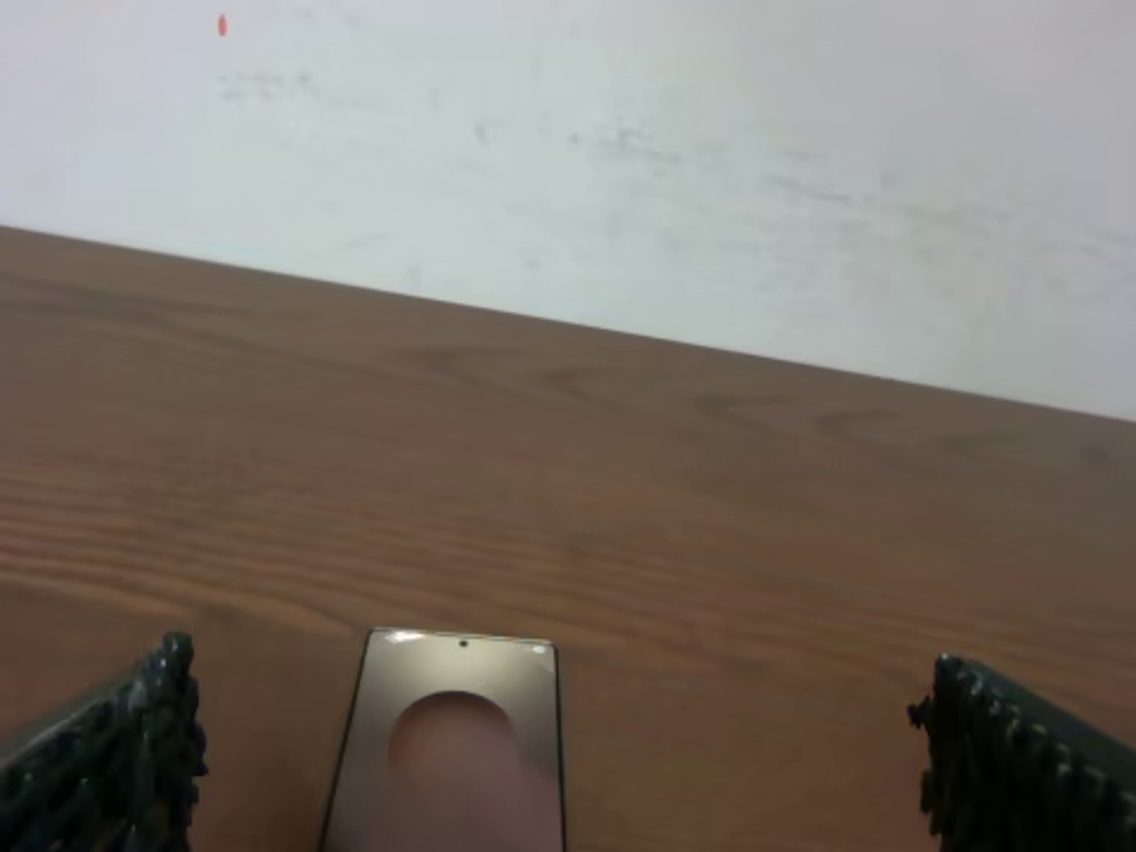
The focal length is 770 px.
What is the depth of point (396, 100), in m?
0.534
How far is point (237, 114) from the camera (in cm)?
53.2
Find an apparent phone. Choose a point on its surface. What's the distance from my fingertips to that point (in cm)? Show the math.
Where the fingertips would meet: at (576, 699), depth ~ 9.5 cm
Apparent phone: at (448, 767), depth ~ 27.1 cm
Ahead = object depth - fingertip depth = 27.1 - 9.5 = 17.6 cm
Right of the fingertips ~ -4.7 cm
Down from the fingertips ~ 8.7 cm
Straight-line distance = sqrt(ahead**2 + right**2 + down**2) = sqrt(17.6**2 + (-4.7)**2 + 8.7**2) = 20.2 cm
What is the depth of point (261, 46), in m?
0.512
